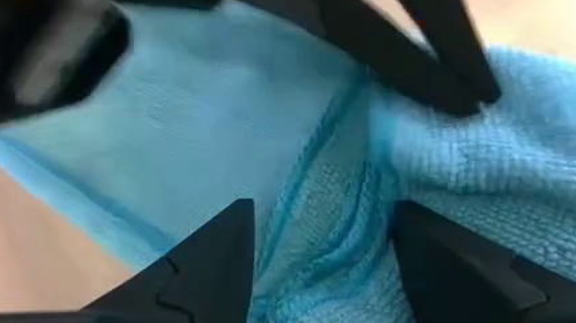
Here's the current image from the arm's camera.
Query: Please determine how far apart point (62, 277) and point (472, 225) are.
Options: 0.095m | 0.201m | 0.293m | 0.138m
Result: 0.138m
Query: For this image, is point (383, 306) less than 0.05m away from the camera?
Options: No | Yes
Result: No
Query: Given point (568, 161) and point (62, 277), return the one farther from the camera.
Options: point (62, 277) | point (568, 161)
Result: point (62, 277)
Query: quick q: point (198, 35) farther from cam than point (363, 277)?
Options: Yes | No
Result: Yes
